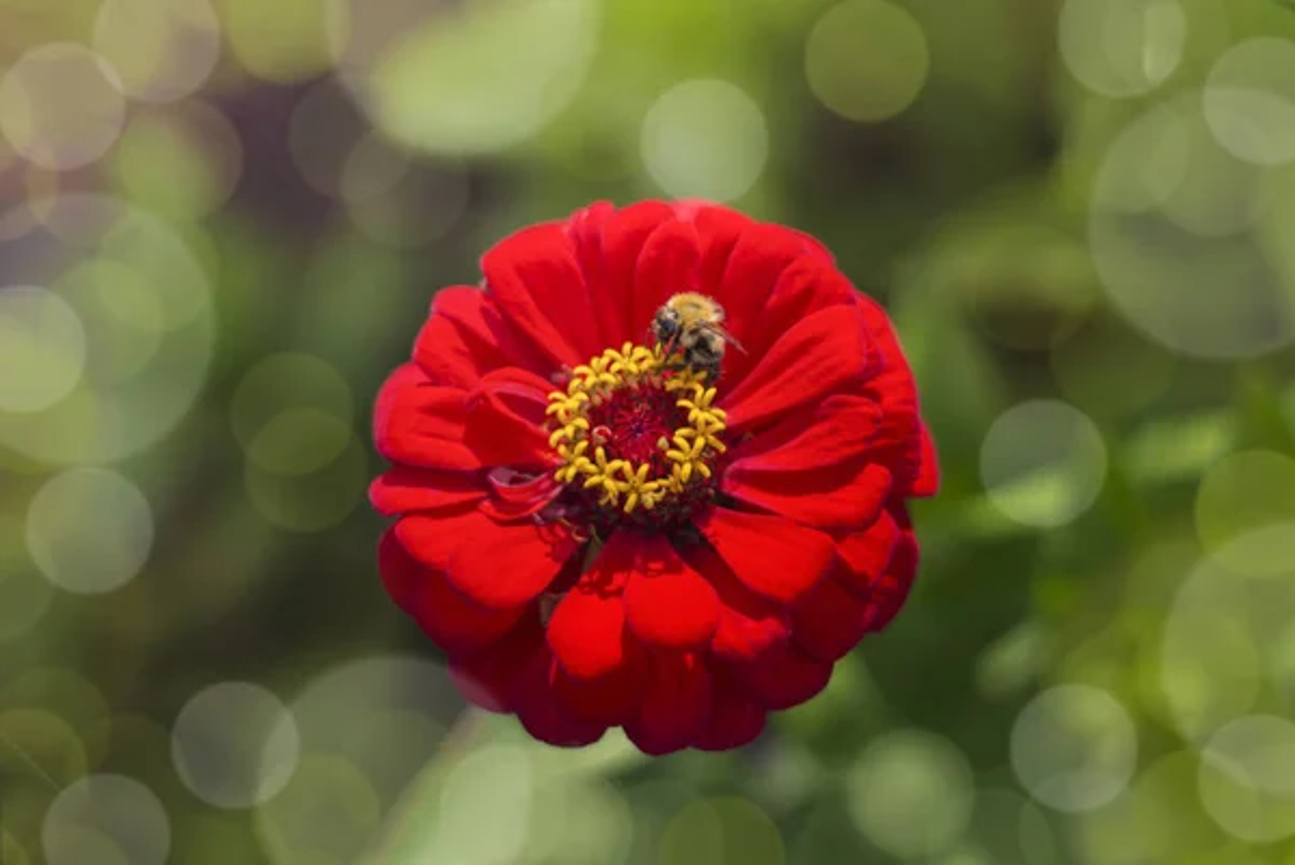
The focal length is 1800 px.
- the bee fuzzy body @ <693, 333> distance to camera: 24.4 cm
